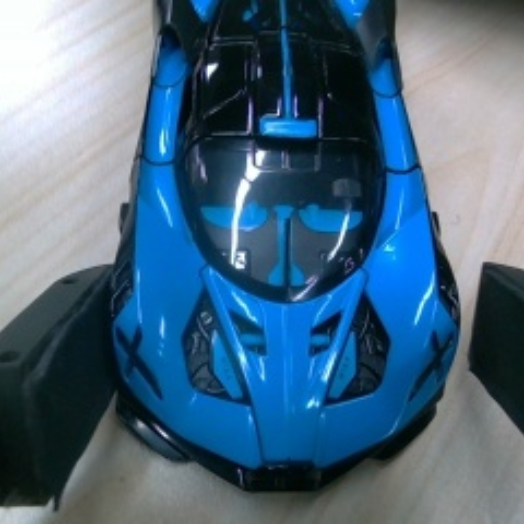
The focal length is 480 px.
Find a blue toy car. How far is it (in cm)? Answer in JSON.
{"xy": [284, 308], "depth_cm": 7.8}
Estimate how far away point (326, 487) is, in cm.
9.8
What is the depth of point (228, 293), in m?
0.079
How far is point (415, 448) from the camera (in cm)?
10.3
